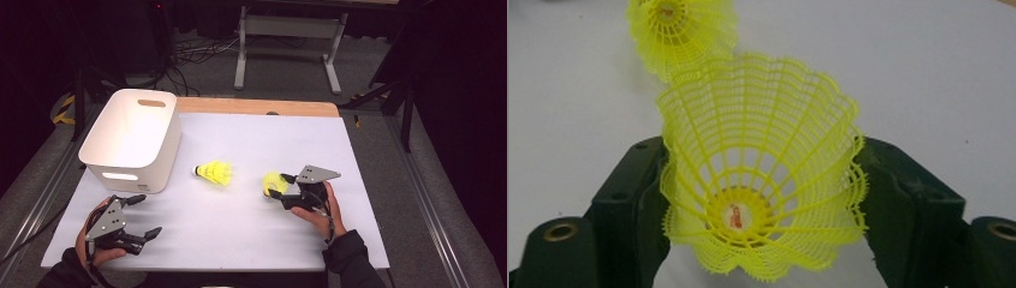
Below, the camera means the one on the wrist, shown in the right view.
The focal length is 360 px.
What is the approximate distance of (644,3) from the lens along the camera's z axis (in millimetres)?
219

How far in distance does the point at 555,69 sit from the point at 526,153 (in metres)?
0.079

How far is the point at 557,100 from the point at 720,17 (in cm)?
11.6

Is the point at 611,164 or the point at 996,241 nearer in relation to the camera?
the point at 996,241

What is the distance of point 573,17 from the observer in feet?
0.941

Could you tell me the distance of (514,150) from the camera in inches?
7.36

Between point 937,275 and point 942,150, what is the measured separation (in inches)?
5.55

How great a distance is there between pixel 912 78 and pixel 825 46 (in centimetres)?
6.4

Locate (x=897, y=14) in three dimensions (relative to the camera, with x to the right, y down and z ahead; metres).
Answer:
(0.109, -0.106, 0.304)

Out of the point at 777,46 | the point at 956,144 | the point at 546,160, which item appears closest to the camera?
the point at 546,160

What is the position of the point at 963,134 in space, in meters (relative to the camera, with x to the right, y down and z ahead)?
(0.111, -0.006, 0.211)

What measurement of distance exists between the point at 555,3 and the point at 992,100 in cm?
34.3

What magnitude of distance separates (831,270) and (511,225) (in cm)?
14.5

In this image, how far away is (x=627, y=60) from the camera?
24.8 cm

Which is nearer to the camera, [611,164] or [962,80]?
[611,164]

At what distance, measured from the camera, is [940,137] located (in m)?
0.208

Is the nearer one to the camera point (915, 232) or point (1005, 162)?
point (915, 232)

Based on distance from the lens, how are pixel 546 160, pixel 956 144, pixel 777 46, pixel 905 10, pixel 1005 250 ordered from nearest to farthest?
pixel 1005 250 < pixel 546 160 < pixel 956 144 < pixel 777 46 < pixel 905 10

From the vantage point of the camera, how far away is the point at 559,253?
5.8 centimetres

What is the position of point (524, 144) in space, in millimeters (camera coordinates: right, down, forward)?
(-133, 0, 190)

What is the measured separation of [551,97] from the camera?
0.218 meters

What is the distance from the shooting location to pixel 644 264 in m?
0.073

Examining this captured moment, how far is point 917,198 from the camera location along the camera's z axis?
0.074m
